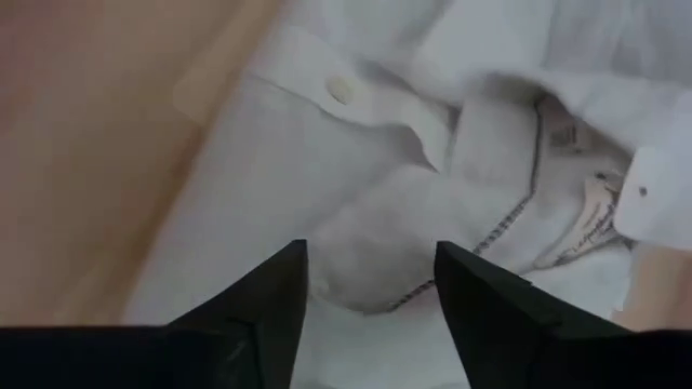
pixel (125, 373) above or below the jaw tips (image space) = Below
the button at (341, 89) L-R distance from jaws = Left 1.4 cm
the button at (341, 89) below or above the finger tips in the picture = Above
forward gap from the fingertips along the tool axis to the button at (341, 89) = 7.5 cm
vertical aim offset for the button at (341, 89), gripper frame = Up 4.7 cm
